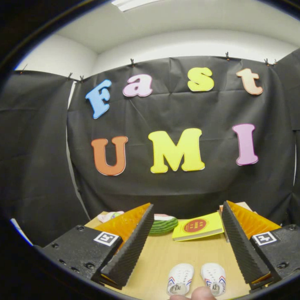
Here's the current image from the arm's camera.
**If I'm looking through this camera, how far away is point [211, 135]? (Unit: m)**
0.773 metres.

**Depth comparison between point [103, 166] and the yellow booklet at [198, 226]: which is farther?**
Point [103, 166].

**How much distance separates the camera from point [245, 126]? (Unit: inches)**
27.5 inches.

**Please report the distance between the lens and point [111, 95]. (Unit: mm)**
989 millimetres.

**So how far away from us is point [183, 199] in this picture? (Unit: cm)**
80.2 centimetres.

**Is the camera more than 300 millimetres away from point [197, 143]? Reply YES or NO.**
YES.

